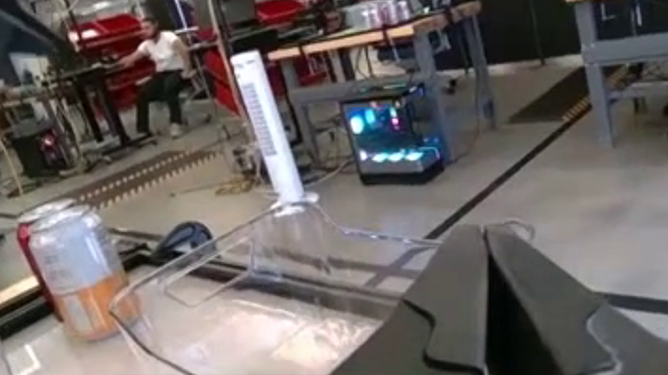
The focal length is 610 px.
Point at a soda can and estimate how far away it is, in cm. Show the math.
Position in the image: (74, 249)
Edge pixels: (57, 214), (110, 334)
Size in the image = √((110 - 57)² + (334 - 214)²) = 131 px
True size ≈ 13.0 cm
Depth = focal length · true size / size in the image = 610 · 13.0 / 131 = 60.5 cm
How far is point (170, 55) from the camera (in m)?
4.720
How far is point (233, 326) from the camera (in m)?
0.561
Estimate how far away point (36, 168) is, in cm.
452.8
